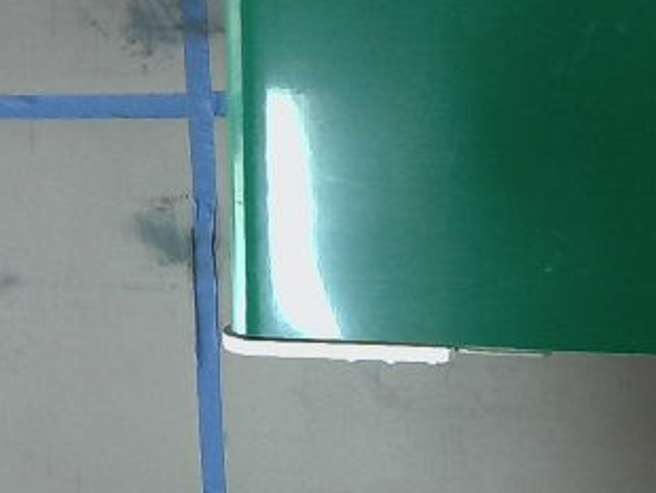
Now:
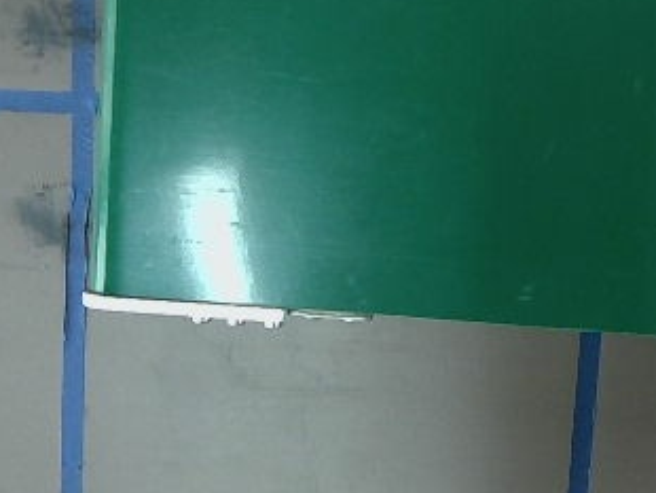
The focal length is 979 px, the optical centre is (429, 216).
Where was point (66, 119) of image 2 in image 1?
[183, 124]
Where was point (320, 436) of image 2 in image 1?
[481, 459]
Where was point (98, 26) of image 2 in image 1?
[213, 19]
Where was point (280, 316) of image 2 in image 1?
[446, 354]
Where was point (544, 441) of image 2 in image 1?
out of view
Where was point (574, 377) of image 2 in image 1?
out of view
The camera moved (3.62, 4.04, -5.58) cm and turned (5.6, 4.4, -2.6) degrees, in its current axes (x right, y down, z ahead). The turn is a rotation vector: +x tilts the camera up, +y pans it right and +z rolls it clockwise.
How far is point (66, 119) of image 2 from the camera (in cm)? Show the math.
Same point in image 1: (183, 124)
Lens distortion: small
Without the rotation = (183, 124) rotated by (-5.6, -4.4, 2.6) degrees = (105, 206)
Shift in y = 206 - 119 = 87 px
Pixels from centre = 206 - 216 = -10 px
Depth = (focal length * move down - pixels from centre * move ahead) / shift = (979 * 4.04 - (-10) * (-5.58)) / 87 = (3955.16 - 55.8) / 87 = 3899.36 / 87 = 44.8 cm
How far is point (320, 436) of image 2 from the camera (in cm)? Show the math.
Same point in image 1: (481, 459)
Lens distortion: small
Without the rotation = (481, 459) rotated by (-5.6, -4.4, 2.6) degrees = (393, 564)
Shift in y = 564 - 436 = 128 px
Pixels from centre = 564 - 216 = 348 px
Depth = (focal length * move down - pixels from centre * move ahead) / shift = (979 * 4.04 - 348 * (-5.58)) / 128 = (3955.16 - (-1941.84)) / 128 = 5897 / 128 = 46.1 cm
